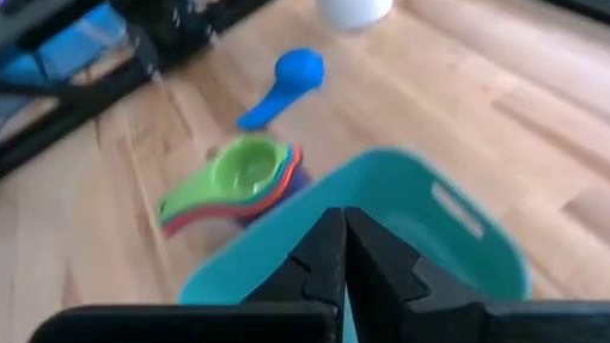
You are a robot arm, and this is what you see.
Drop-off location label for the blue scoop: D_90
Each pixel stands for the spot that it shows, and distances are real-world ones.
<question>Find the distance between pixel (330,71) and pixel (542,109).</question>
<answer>Measured in 3D, the distance from pixel (330,71) to pixel (542,109) is 23.8 centimetres.</answer>
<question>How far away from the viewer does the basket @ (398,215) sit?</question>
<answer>From the viewpoint of this photo, the basket @ (398,215) is 32.7 centimetres away.</answer>
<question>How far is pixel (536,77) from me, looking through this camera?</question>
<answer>The depth of pixel (536,77) is 37.1 centimetres.</answer>
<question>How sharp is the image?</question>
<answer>Quite blurry</answer>
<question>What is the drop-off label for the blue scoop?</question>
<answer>D_90</answer>
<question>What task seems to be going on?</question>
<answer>The gripper seems to be working with scoops and a teal container, perhaps to put the scoops inside.</answer>
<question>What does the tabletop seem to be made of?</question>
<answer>It seems to be made of light wood.</answer>
